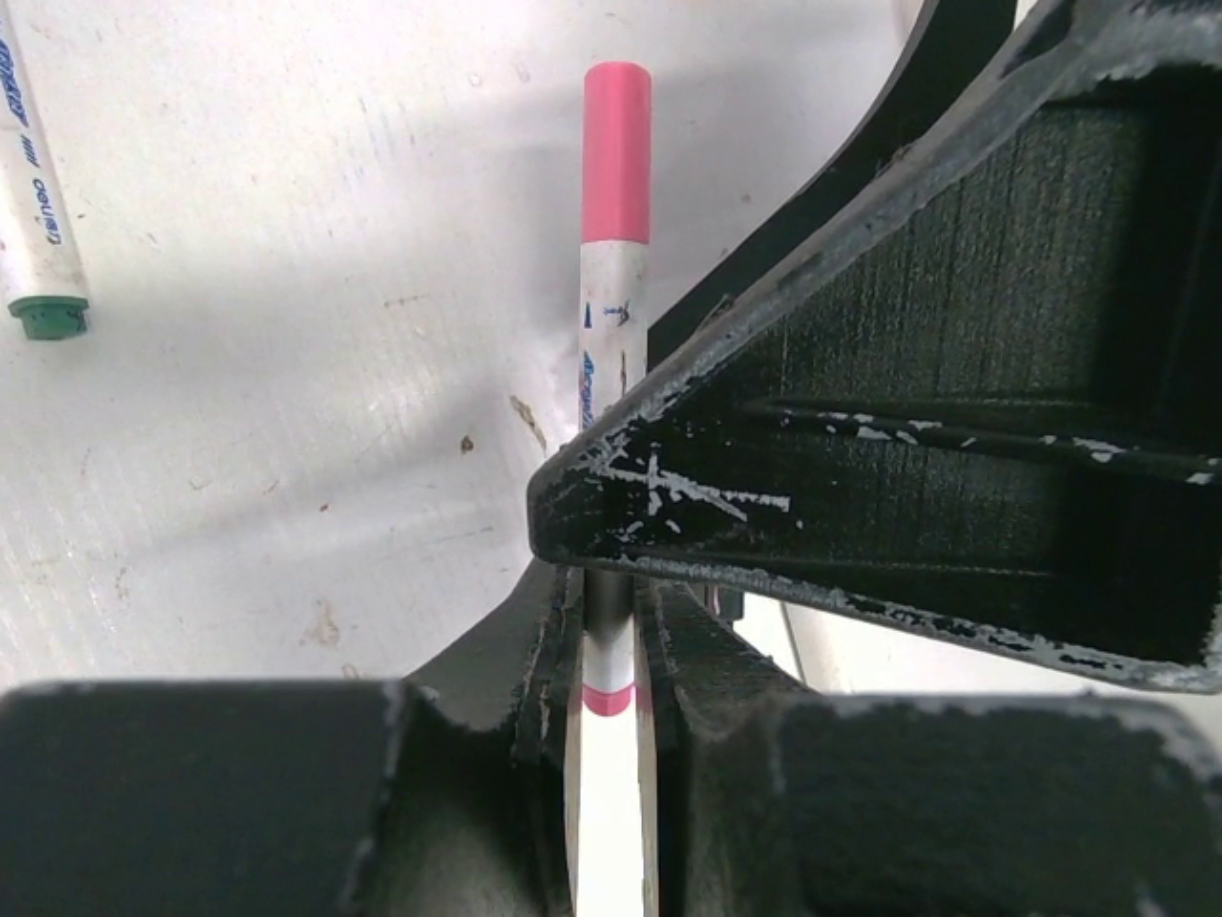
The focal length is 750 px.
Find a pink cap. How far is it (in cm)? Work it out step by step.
Location: (617, 90)
Edges: (615, 240), (618, 64)
Apparent span = sqrt((618 - 615)^2 + (240 - 64)^2) = 176 px
Real span ≈ 3.0 cm
Distance = focal length * real span / apparent span = 750 * 3.0 / 176 = 12.8 cm
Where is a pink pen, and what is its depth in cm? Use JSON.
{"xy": [613, 325], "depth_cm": 13.4}
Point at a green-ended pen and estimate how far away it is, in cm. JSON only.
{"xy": [44, 295], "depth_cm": 14.0}
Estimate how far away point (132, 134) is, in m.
0.153
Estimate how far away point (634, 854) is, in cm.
20.0
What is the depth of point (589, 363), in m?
0.137
